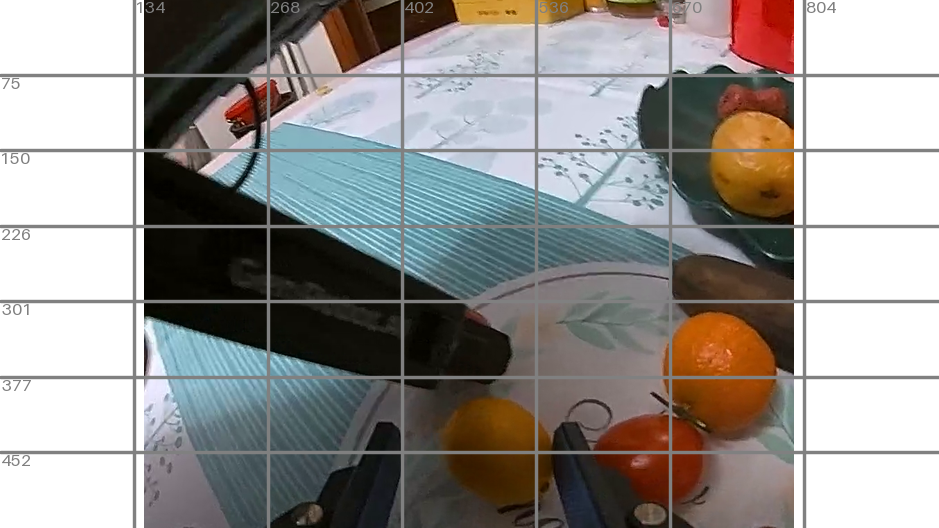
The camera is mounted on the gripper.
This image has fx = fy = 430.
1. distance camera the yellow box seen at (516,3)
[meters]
0.528 meters
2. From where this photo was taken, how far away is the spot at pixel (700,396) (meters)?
0.108 meters
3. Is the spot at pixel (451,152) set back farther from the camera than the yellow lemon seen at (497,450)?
yes
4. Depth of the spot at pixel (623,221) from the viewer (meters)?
0.205 meters
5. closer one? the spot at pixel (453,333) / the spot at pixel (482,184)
the spot at pixel (453,333)
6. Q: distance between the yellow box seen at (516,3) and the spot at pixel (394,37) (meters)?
0.934 meters
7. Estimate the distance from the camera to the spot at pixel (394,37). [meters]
1.305 meters
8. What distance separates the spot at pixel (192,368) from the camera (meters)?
0.206 meters
